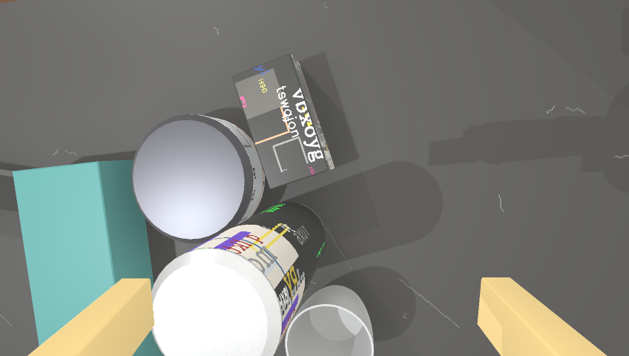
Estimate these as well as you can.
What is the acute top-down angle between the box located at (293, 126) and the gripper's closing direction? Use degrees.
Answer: 71
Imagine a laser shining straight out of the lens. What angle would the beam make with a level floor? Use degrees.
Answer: 80
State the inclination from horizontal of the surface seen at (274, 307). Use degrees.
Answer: 46
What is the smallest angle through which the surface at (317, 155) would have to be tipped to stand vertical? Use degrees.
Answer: 89
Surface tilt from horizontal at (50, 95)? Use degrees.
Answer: 0
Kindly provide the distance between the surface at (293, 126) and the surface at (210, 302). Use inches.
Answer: 5
